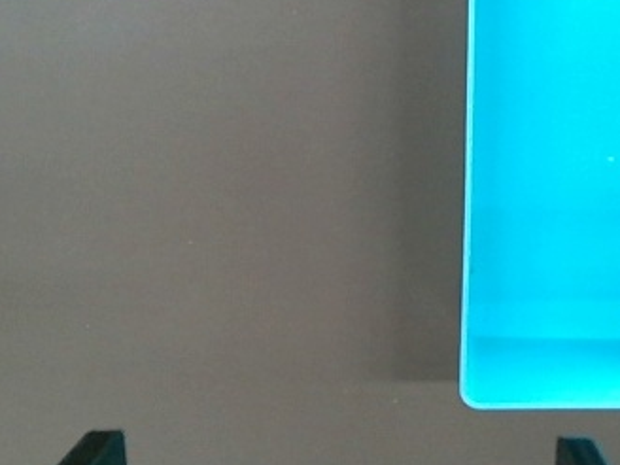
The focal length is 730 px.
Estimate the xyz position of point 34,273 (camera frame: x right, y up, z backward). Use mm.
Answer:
(-223, -32, -631)

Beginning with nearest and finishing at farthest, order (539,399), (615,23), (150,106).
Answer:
(539,399)
(615,23)
(150,106)

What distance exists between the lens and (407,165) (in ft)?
1.860

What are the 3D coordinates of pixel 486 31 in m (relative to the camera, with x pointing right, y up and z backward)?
(0.133, 0.152, -0.533)

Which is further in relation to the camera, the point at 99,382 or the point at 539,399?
the point at 99,382

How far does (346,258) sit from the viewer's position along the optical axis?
1.945 feet

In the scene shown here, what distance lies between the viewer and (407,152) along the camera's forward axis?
0.564 metres

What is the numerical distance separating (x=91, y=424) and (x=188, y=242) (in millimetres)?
187

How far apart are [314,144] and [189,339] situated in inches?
7.69

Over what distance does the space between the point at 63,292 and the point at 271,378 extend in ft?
0.609

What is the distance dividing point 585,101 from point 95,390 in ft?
1.537

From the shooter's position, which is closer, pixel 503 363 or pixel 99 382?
pixel 503 363

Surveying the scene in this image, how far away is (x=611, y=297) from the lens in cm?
57.0

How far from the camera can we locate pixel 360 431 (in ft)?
2.069

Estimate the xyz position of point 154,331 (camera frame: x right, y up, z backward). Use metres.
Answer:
(-0.127, -0.081, -0.631)

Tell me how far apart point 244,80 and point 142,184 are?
118mm

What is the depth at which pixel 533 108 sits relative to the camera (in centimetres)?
54.2

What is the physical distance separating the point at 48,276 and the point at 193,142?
16.9 centimetres

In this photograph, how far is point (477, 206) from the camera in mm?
569

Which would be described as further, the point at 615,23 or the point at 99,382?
the point at 99,382

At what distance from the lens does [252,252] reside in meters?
0.602

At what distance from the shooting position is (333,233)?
0.589m

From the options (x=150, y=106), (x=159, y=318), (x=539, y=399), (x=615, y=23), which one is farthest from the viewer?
(x=159, y=318)
